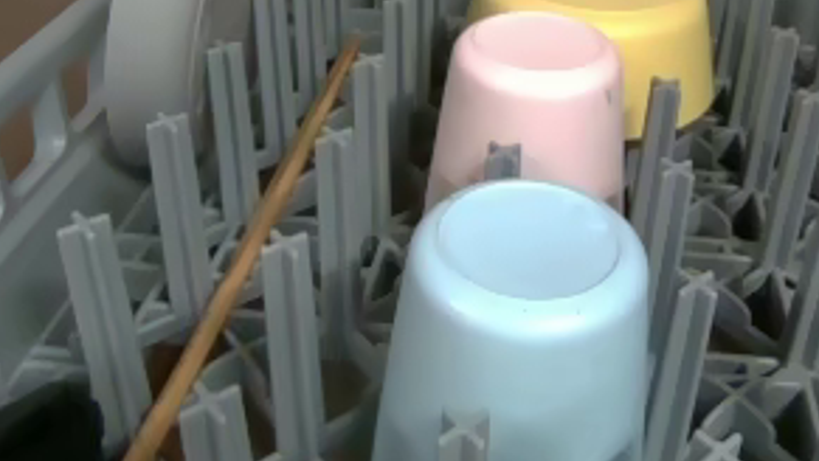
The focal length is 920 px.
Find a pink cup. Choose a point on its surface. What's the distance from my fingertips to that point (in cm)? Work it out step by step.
Where the fingertips would meet: at (530, 433), depth ≈ 9.5 cm
Pink cup: at (530, 96), depth ≈ 28.9 cm
Ahead = object depth - fingertip depth = 28.9 - 9.5 = 19.4 cm
Right of the fingertips ≈ 0.0 cm
Down from the fingertips ≈ -3.5 cm
Distance = √(ahead² + right² + down²) = √(19.4² + 0.0² + (-3.5)²) = 19.7 cm
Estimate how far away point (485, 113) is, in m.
0.296
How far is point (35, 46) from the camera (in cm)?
30.3
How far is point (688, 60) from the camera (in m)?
0.384
